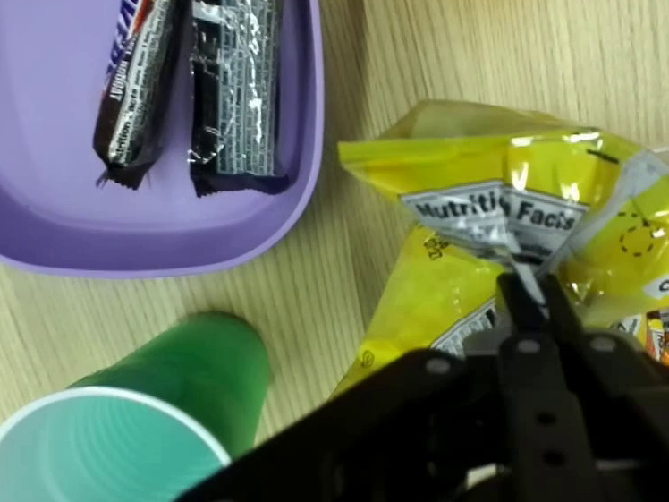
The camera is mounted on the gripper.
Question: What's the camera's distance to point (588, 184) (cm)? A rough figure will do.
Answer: 15

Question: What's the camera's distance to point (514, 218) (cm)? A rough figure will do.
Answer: 16

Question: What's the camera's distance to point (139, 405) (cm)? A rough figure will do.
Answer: 32

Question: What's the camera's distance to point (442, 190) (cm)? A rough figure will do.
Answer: 17

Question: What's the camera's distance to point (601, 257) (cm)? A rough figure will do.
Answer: 16

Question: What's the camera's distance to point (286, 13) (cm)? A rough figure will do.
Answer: 29

